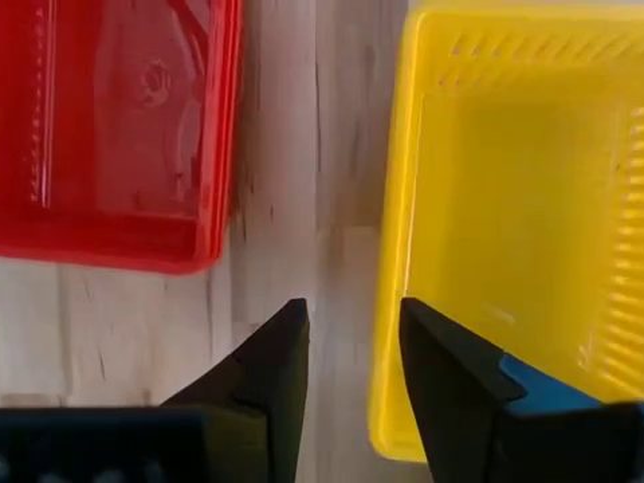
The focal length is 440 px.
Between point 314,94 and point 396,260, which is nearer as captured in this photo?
point 396,260

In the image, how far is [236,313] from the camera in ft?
0.742

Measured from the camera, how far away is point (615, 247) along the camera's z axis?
0.647 feet

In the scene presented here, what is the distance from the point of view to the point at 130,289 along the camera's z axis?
0.753 feet

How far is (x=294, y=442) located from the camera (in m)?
0.081

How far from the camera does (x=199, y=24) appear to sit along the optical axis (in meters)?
0.216

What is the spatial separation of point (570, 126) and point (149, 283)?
0.736 ft

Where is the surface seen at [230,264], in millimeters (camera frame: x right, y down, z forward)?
(-48, 12, 225)

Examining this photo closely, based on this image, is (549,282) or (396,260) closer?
(396,260)

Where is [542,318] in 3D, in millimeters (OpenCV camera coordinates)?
(108, 38, 214)

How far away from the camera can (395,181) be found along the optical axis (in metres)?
0.153

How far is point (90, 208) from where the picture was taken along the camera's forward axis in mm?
223

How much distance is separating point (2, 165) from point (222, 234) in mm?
114

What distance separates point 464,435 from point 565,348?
0.171 m

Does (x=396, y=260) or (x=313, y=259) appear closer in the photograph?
(x=396, y=260)

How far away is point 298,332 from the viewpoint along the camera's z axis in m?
0.084

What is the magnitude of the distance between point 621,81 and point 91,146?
0.252 m

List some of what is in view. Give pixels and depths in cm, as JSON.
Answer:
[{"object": "yellow basket", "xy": [550, 213], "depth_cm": 21.1}]
